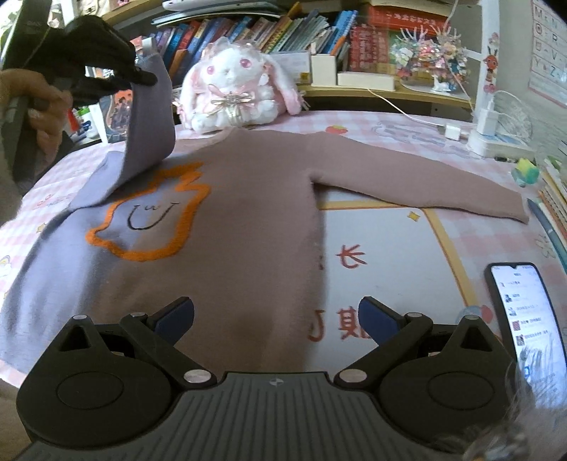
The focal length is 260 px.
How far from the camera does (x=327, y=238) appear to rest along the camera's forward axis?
9.27 inches

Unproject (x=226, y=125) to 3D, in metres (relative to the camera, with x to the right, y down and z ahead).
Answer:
(-0.083, -0.191, 0.425)

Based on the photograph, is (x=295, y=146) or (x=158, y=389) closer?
(x=158, y=389)

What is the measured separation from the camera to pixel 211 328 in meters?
0.177

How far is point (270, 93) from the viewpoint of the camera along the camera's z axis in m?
0.412

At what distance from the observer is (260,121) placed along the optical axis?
1.405 feet

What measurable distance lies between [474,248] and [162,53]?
697 millimetres

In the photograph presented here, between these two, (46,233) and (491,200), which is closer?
(491,200)

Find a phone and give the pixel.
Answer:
(525, 316)

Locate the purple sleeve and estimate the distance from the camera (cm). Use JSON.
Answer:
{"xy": [151, 117], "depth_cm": 26.9}

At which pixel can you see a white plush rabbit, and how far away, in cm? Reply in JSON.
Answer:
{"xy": [234, 92], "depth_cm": 40.0}

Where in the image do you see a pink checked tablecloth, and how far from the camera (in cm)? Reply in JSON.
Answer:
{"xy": [390, 122], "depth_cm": 42.1}

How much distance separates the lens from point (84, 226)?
0.281 meters

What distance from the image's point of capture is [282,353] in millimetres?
161

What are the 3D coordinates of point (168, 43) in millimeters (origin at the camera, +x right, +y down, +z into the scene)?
(-247, -451, 463)

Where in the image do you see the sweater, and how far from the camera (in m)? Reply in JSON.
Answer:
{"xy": [227, 220], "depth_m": 0.259}

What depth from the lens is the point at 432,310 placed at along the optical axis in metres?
0.169

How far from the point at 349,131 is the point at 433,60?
300 mm

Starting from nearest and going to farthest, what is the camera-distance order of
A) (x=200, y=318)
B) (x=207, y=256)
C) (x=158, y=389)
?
1. (x=158, y=389)
2. (x=200, y=318)
3. (x=207, y=256)

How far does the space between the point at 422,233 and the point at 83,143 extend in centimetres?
88.5

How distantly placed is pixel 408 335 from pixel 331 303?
11.7 cm

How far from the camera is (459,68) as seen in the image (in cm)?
39.2
